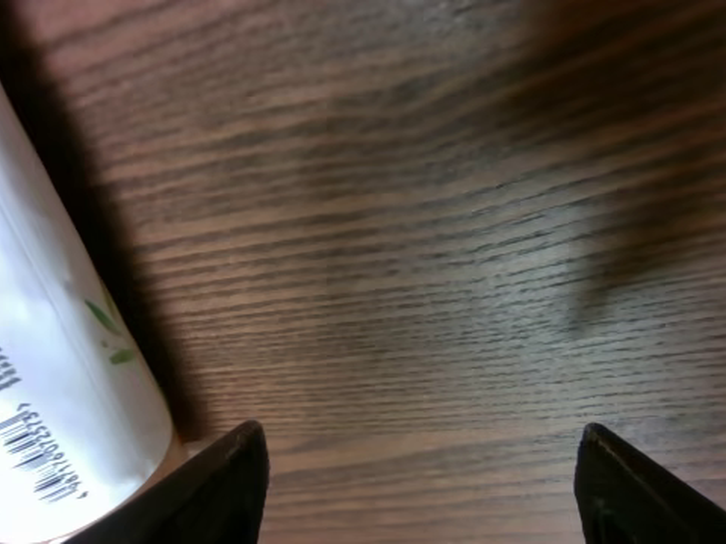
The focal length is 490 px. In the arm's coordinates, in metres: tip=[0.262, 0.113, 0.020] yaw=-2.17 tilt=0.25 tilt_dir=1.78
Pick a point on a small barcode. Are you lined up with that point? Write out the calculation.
Small barcode: at (21, 431)
Going straight down, the gripper lands at: (440, 346)
Gap right in the picture: about -0.083 m
Gap up in the picture: about -0.003 m
Picture right, in the arm's axes = (cos(yaw), sin(yaw)) = (cos(-2.17), sin(-2.17)) = (-0.564, -0.826)
Picture up, in the arm's axes = (-sin(yaw), cos(yaw)) = (0.826, -0.564)
Move = gap right * picture right + gap up * picture up = -0.083 * (-0.564, -0.826) + (-0.003) * (0.826, -0.564) = (0.044, 0.070) m
Goal = tip + move = (0.262, 0.113) + (0.044, 0.070) = (0.306, 0.183) m
Distance to move = sqrt(0.044^2 + 0.070^2) = 0.083 m
Lined up (within 0.02 m)? 0.083 >= 0.02, so no
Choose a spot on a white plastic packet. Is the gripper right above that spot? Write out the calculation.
White plastic packet: at (55, 422)
Going straight down, the gripper lands at: (440, 346)
Gap right in the picture: about -0.078 m
Gap up in the picture: about -0.003 m
Picture right, in the arm's axes = (cos(yaw), sin(yaw)) = (cos(-2.17), sin(-2.17)) = (-0.564, -0.826)
Picture up, in the arm's axes = (-sin(yaw), cos(yaw)) = (0.826, -0.564)
Move = gap right * picture right + gap up * picture up = -0.078 * (-0.564, -0.826) + (-0.003) * (0.826, -0.564) = (0.042, 0.066) m
Goal = tip + move = (0.262, 0.113) + (0.042, 0.066) = (0.304, 0.179) m
Distance to move = sqrt(0.042^2 + 0.066^2) = 0.078 m
Lined up (within 0.02 m)? 0.078 >= 0.02, so no
